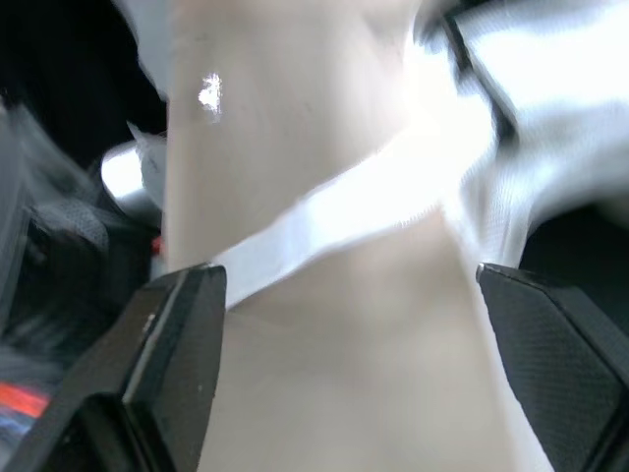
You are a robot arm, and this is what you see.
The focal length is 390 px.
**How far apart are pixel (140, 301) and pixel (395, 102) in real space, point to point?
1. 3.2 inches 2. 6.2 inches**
2.

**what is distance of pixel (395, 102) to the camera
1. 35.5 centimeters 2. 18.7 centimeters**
2.

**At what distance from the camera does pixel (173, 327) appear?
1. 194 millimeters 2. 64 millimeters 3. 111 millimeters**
2.

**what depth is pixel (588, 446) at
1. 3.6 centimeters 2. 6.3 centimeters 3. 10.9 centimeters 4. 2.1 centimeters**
2.

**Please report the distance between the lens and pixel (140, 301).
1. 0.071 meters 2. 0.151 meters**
1.

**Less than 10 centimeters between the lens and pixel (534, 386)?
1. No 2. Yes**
2.

